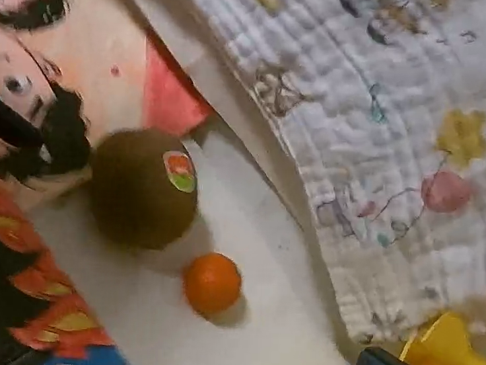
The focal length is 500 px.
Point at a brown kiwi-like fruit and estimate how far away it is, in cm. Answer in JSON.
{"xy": [142, 187], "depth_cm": 24.1}
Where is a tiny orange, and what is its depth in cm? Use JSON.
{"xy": [212, 280], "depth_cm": 27.0}
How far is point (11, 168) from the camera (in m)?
0.24
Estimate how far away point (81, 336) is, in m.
0.23
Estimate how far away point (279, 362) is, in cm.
30.0
